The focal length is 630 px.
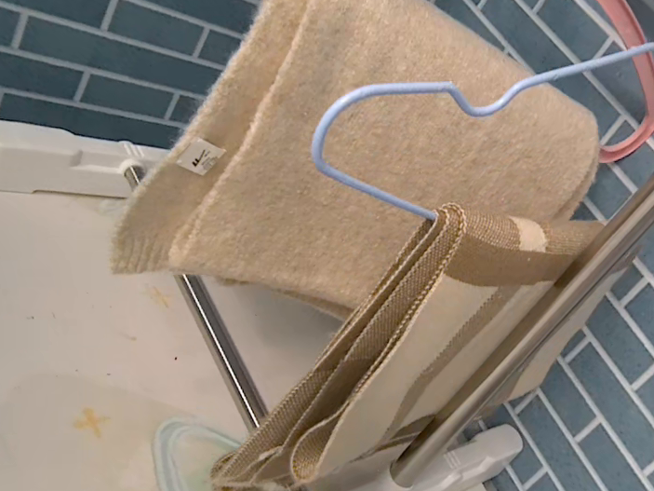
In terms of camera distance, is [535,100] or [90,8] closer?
[535,100]

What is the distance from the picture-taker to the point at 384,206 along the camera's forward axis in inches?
16.53

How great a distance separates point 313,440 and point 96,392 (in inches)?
8.43

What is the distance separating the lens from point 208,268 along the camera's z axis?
0.41 meters

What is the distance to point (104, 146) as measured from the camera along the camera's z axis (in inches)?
25.01

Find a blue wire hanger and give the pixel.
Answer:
(412, 88)

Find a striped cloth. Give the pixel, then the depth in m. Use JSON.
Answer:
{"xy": [394, 353], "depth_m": 0.330}

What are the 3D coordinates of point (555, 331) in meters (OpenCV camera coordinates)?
(0.157, 0.055, 0.404)

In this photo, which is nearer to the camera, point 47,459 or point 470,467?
point 47,459

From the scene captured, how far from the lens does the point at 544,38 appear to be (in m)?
0.62

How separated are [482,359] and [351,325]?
0.379 ft

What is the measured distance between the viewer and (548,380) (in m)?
0.60

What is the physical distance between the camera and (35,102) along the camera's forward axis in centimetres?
69.9

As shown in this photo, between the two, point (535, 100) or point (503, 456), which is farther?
point (503, 456)

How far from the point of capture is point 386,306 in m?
0.32

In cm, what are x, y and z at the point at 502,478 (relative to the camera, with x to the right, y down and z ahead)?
(19.1, 23.4, 64.2)

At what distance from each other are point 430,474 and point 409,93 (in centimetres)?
32.0

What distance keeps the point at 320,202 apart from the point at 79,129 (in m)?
0.42

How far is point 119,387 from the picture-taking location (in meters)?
0.52
